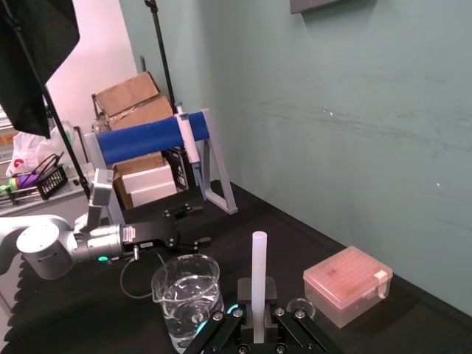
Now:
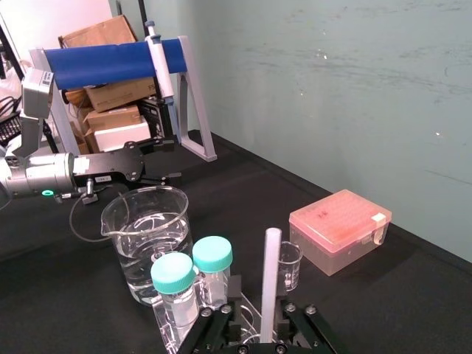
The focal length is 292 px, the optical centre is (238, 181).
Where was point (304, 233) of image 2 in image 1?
[316, 289]
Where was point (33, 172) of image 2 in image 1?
[93, 243]
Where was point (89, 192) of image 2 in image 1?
[136, 258]
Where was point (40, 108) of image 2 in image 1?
[105, 198]
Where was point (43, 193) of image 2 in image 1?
[99, 259]
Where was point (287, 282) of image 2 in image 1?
hidden
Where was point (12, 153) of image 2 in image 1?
[79, 231]
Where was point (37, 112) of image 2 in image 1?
[102, 202]
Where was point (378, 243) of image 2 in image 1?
[383, 296]
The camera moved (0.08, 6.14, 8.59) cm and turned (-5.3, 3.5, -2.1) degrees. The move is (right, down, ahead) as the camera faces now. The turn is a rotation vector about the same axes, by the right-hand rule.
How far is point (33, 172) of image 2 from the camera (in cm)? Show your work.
In image 1: (93, 243)
Lens distortion: small
Without the rotation = (93, 243) rotated by (5.3, -3.5, 2.1) degrees = (71, 211)
Parallax in y = 211 - 172 = 39 px
Pixels from centre = 211 - 181 = 30 px
Depth = (focal length · move down - pixels from centre · move ahead) / parallax = (292 · 6.14 - 30 · 8.59) / 39 = (1792.88 - 257.7) / 39 = 1535.18 / 39 = 39.4 cm
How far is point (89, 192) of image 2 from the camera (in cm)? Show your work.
In image 1: (136, 258)
Lens distortion: small
Without the rotation = (136, 258) rotated by (5.3, -3.5, 2.1) degrees = (115, 227)
Parallax in y = 227 - 192 = 35 px
Pixels from centre = 227 - 181 = 46 px
Depth = (focal length · move down - pixels from centre · move ahead) / parallax = (292 · 6.14 - 46 · 8.59) / 35 = (1792.88 - 395.14) / 35 = 1397.74 / 35 = 39.9 cm
